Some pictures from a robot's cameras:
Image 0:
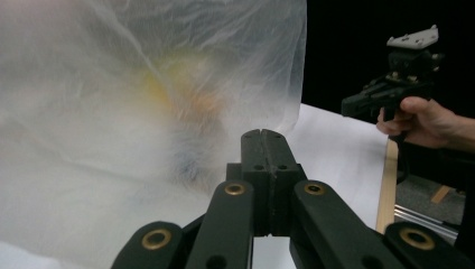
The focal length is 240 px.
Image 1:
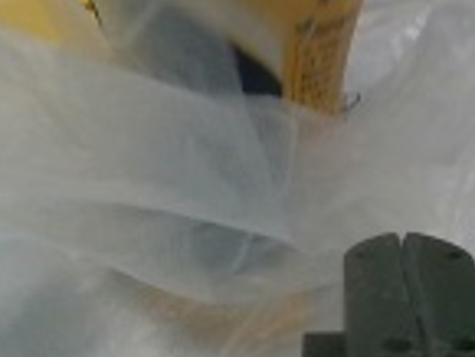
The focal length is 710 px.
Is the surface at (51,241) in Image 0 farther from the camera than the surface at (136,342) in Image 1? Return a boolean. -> true
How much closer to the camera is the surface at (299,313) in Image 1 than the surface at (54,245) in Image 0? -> 4.7 cm
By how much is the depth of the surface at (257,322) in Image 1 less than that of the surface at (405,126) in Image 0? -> 18.7 cm
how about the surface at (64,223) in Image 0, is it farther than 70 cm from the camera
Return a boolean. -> false
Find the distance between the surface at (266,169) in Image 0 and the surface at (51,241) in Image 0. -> 28.6 cm
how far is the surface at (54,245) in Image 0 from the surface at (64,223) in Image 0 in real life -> 2.6 cm
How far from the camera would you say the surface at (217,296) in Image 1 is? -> 20.7 cm
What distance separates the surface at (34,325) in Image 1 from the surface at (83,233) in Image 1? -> 3.1 cm
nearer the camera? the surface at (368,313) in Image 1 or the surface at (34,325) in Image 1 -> the surface at (368,313) in Image 1
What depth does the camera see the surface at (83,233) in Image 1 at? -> 21.5 cm
